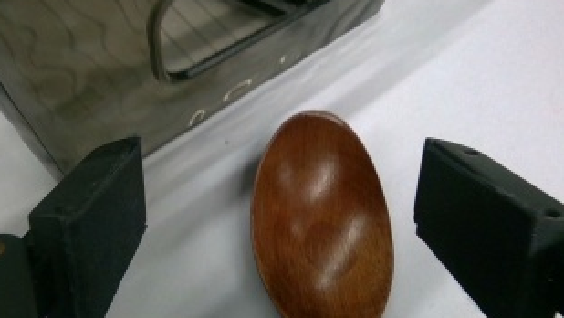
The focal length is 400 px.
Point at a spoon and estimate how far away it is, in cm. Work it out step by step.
Position in the image: (325, 234)
Edge pixels: (250, 233), (391, 233)
Size in the image = 391 - 250 = 141 px
Real size: about 4.2 cm
Depth = focal length * real size / size in the image = 400 * 4.2 / 141 = 11.9 cm
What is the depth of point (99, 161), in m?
0.081
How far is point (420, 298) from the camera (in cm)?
12.3
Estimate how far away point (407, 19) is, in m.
0.179
